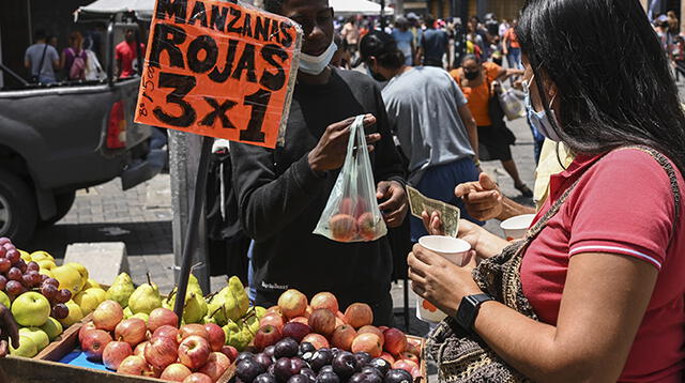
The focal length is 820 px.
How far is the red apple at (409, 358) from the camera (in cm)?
277.1
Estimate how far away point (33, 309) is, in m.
2.734
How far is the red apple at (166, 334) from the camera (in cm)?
259.4
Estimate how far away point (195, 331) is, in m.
2.609
